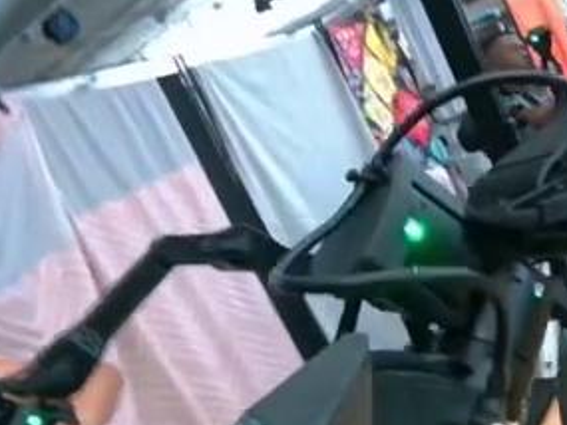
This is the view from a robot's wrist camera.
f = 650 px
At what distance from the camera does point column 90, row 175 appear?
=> About 246 cm.
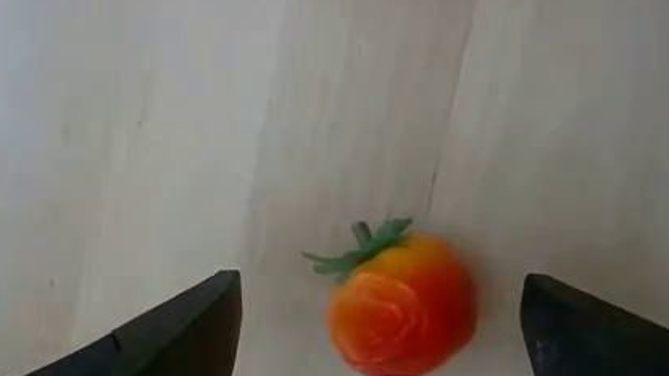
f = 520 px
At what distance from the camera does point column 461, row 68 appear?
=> About 13 cm.
